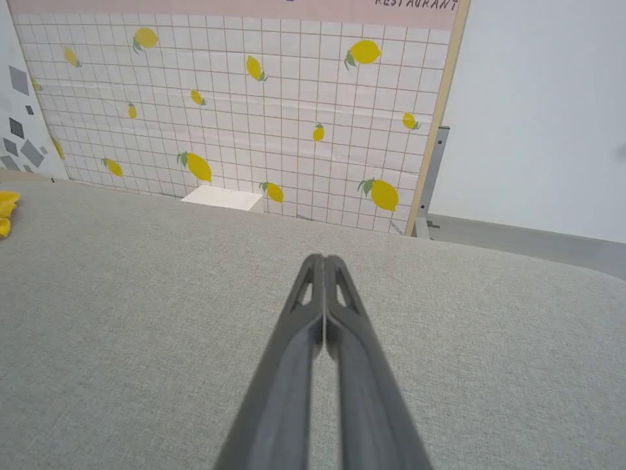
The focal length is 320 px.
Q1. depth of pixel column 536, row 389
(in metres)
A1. The depth is 0.252 m.

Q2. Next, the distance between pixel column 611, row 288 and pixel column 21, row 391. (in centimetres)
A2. Around 61.0 cm, point to point.

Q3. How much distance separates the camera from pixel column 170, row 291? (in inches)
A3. It's 12.6 in away.

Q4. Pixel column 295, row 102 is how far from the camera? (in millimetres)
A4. Estimated at 847 mm.

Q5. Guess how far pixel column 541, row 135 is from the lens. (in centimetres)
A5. 88.1 cm from the camera.

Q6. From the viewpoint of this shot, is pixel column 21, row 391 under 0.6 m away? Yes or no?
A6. yes

